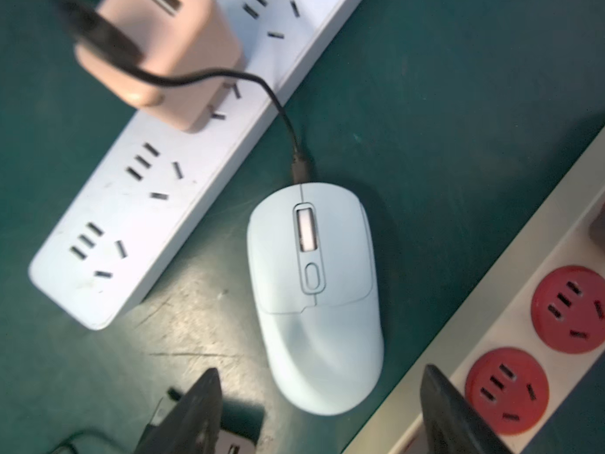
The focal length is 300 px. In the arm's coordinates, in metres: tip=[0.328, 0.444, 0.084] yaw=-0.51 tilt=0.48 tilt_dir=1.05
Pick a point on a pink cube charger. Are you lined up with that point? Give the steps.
Pink cube charger: pixel (161, 47)
Where the gripper would land: (314, 346)
Gap right in the image ≈ -0.046 m
Gap up in the image ≈ 0.099 m
Image right, in the arm's axes = (cos(yaw), sin(yaw)) = (cos(-0.51), sin(-0.51)) = (0.873, -0.488)
Image up, in the arm's axes = (-sin(yaw), cos(yaw)) = (0.488, 0.873)
Move = gap right · image right + gap up · image up = -0.046 · (0.873, -0.488) + 0.099 · (0.488, 0.873) = (0.008, 0.109) m
Target = tip + move = (0.328, 0.444) + (0.008, 0.109) = (0.336, 0.553) m
Distance to move = √(0.008² + 0.109²) = 0.109 m
Lined up (within 0.02 m)? 0.109 ≥ 0.02, so no
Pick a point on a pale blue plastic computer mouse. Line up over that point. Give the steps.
Pale blue plastic computer mouse: pixel (315, 297)
Where the gripper would land: (314, 346)
Gap right in the image ≈ 0.000 m
Gap up in the image ≈ 0.021 m
Image right, in the arm's axes = (cos(yaw), sin(yaw)) = (cos(-0.51), sin(-0.51)) = (0.873, -0.488)
Image up, in the arm's axes = (-sin(yaw), cos(yaw)) = (0.488, 0.873)
Move = gap right · image right + gap up · image up = 0.000 · (0.873, -0.488) + 0.021 · (0.488, 0.873) = (0.010, 0.018) m
Target = tip + move = (0.328, 0.444) + (0.010, 0.018) = (0.338, 0.462) m
Distance to move = √(0.010² + 0.018²) = 0.021 m
Lined up before moving (within 0.02 m)? 0.021 ≥ 0.02, so no
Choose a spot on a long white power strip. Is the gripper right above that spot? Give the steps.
Long white power strip: pixel (194, 166)
Where the gripper would land: (314, 346)
Gap right in the image ≈ -0.055 m
Gap up in the image ≈ 0.076 m
Image right, in the arm's axes = (cos(yaw), sin(yaw)) = (cos(-0.51), sin(-0.51)) = (0.873, -0.488)
Image up, in the arm's axes = (-sin(yaw), cos(yaw)) = (0.488, 0.873)
Move = gap right · image right + gap up · image up = -0.055 · (0.873, -0.488) + 0.076 · (0.488, 0.873) = (-0.011, 0.093) m
Target = tip + move = (0.328, 0.444) + (-0.011, 0.093) = (0.317, 0.537) m
Distance to move = √((-0.011)² + 0.093²) = 0.094 m
Lined up (within 0.02 m)? 0.094 ≥ 0.02, so no
